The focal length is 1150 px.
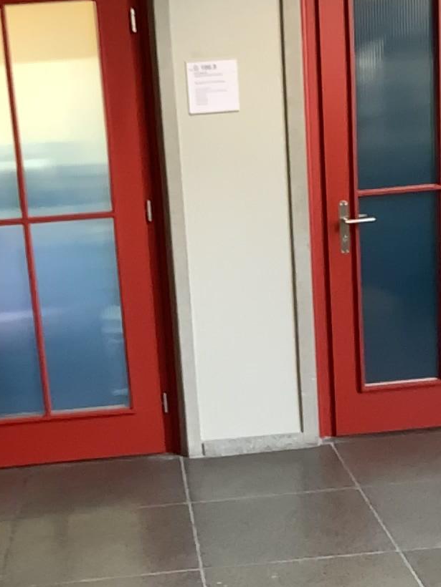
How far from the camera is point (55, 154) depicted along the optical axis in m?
4.98

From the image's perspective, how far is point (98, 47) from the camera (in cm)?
491

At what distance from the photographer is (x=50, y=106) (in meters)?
4.95

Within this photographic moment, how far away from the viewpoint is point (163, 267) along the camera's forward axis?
499 cm

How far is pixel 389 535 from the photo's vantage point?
13.3 feet

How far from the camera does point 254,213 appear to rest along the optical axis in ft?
16.4

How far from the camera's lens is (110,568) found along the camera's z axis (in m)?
3.90

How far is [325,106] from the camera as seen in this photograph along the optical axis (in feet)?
16.5
